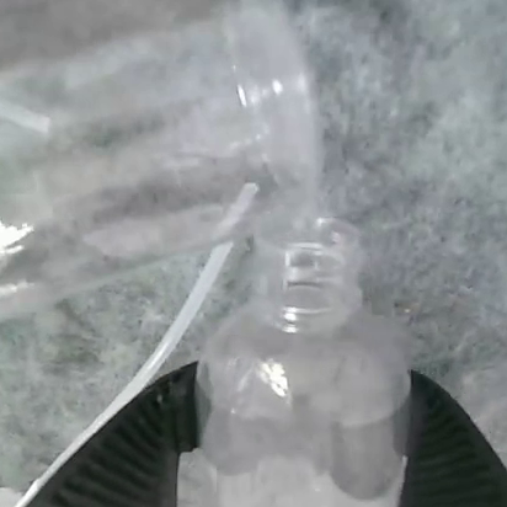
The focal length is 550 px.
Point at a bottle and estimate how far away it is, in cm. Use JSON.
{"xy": [304, 378], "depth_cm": 11.8}
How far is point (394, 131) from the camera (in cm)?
11.2
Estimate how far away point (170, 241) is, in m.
0.12
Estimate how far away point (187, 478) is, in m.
0.14
